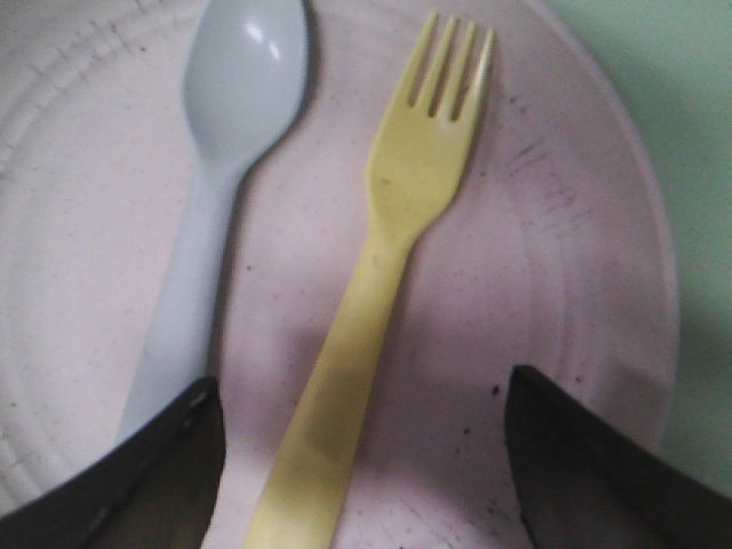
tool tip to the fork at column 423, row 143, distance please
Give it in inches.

2.9 inches

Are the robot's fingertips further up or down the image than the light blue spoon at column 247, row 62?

down

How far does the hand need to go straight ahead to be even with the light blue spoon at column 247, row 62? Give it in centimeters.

6.0 centimeters

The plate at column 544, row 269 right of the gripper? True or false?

true

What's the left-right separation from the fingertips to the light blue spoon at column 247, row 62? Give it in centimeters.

3.4 centimeters left

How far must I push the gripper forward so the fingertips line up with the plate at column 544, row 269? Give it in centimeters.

5.1 centimeters

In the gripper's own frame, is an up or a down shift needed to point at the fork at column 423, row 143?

up

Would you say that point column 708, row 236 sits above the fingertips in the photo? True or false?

true

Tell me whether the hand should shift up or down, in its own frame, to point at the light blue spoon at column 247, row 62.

up

